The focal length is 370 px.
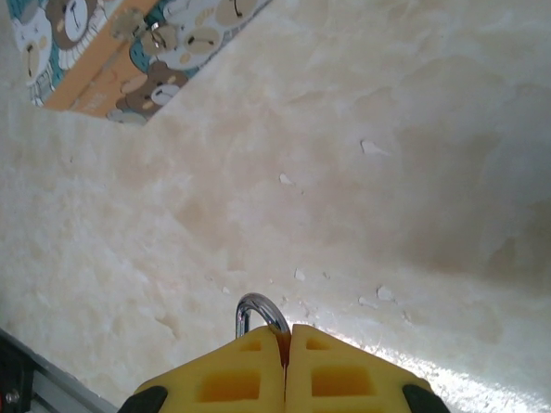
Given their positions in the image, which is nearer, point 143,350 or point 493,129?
point 493,129

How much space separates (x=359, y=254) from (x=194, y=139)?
0.138 m

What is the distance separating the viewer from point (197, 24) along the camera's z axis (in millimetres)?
212

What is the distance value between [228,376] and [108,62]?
0.201 m

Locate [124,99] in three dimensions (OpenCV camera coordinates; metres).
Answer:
(-0.101, -0.072, 0.246)

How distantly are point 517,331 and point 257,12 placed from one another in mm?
216

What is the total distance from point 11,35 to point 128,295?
34.4 cm

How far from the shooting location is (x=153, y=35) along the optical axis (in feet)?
0.674

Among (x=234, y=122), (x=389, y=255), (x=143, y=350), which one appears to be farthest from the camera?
(x=143, y=350)

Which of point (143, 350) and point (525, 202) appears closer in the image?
point (525, 202)

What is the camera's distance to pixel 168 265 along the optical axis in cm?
26.2

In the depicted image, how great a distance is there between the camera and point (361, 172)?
186 mm

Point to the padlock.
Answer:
[256,299]

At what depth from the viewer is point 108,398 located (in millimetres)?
297

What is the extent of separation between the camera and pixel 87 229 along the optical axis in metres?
0.319

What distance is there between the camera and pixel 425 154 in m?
0.169

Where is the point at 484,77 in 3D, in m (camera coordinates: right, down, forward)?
(0.091, -0.056, 0.157)

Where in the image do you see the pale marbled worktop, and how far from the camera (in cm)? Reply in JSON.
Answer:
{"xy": [398, 122], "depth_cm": 17.6}

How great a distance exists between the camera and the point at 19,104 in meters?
0.399
